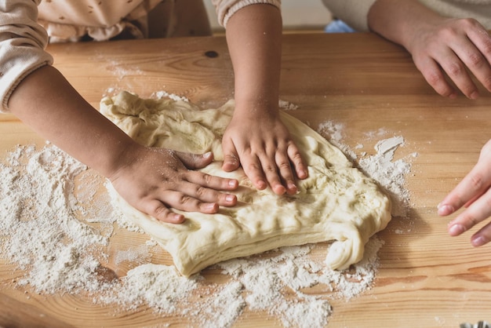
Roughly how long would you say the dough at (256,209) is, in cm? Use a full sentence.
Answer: The maximum extent of the dough at (256,209) is roughly 30.0 cm.
